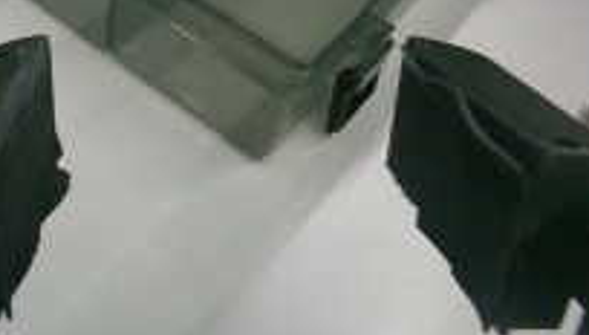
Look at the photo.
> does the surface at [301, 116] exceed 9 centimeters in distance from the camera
yes
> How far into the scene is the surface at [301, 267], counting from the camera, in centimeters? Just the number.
17.7
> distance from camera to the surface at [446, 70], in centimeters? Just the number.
9.7
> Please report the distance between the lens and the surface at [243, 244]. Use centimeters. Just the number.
17.6
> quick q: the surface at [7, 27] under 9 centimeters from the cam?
no
